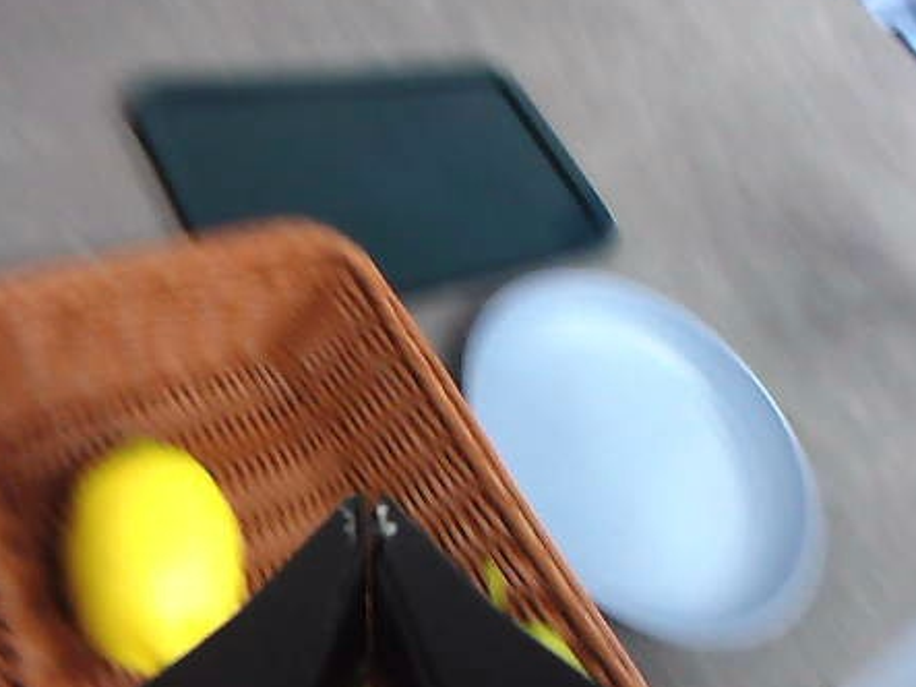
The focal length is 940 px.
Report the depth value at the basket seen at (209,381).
About 40.3 cm.
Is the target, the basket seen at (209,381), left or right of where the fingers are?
Should be left.
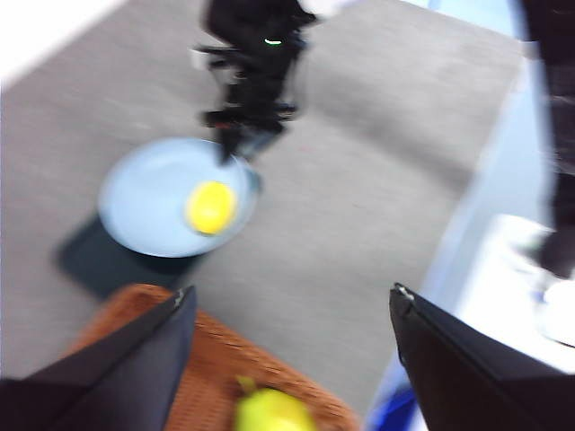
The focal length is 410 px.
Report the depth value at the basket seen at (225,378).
About 46.0 cm.
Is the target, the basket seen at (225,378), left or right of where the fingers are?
Should be left.
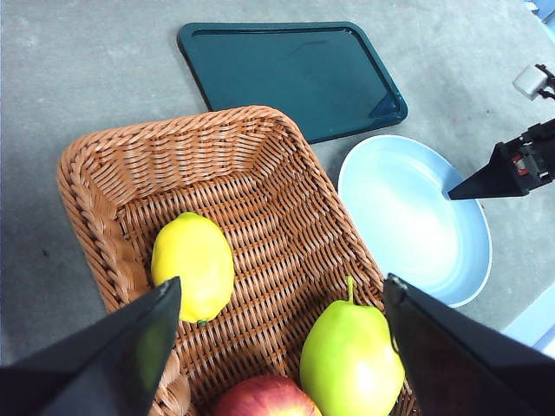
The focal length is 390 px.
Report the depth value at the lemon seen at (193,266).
About 26.2 cm.
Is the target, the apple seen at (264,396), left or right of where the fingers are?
Should be left.
